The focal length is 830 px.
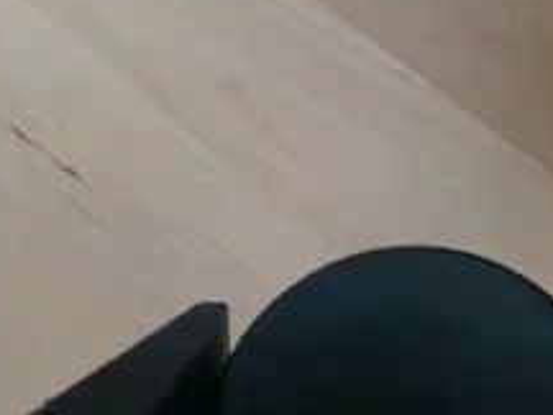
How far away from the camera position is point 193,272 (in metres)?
0.200

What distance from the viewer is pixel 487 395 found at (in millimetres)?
84

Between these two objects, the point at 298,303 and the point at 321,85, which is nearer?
the point at 298,303

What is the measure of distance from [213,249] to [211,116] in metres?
0.034

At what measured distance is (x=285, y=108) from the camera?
0.208 m

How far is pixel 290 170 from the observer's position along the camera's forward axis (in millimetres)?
204

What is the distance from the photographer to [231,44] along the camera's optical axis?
21.4cm

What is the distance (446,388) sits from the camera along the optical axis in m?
0.085

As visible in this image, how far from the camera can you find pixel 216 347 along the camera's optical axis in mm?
97

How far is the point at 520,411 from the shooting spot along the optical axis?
84 millimetres

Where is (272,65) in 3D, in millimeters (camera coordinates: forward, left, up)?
(211, 1, 36)

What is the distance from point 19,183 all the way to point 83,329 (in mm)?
40

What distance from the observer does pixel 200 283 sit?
199mm

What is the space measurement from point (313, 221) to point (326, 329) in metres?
0.112

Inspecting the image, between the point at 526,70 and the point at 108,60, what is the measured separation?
0.347ft

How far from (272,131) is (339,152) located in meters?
0.017

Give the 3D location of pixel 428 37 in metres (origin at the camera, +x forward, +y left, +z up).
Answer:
(0.210, -0.039, 0.043)

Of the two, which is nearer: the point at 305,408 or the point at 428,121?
the point at 305,408

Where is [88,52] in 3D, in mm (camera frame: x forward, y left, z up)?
(217, 48, 40)

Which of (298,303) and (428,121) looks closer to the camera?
(298,303)
